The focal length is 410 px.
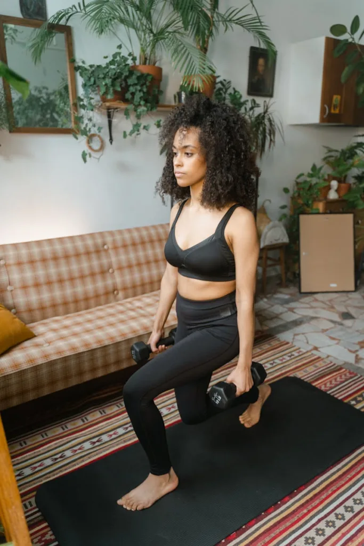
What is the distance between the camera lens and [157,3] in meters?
2.99

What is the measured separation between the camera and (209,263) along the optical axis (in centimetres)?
157

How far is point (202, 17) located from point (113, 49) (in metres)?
0.70

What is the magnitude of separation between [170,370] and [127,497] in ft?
1.93

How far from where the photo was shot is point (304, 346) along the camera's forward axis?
3.15 metres

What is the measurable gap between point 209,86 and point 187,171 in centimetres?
201

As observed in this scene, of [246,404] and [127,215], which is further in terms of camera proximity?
[127,215]

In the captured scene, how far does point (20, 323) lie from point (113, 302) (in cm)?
78

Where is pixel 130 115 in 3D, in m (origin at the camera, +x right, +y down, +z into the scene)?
(-0.41, -1.24, 3.25)

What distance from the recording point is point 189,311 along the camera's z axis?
1691 mm

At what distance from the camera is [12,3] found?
257 centimetres

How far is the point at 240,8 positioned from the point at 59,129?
2060 millimetres

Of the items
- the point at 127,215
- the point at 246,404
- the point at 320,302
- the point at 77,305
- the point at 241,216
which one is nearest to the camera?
the point at 241,216

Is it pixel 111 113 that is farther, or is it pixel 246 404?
pixel 111 113

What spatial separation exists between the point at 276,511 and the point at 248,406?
0.58 meters

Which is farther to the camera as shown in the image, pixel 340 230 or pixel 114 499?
pixel 340 230

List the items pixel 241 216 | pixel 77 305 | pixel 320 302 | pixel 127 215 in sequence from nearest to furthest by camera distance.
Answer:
pixel 241 216 < pixel 77 305 < pixel 127 215 < pixel 320 302

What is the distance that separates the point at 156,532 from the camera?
154 cm

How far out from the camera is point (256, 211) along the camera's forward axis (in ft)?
12.6

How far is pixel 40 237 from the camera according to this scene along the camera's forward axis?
3023mm

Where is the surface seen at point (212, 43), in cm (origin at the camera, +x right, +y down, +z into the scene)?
(27, -201, 361)

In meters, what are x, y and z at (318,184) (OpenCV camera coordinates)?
(1.43, -0.93, 4.34)

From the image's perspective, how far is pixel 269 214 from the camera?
4.57m
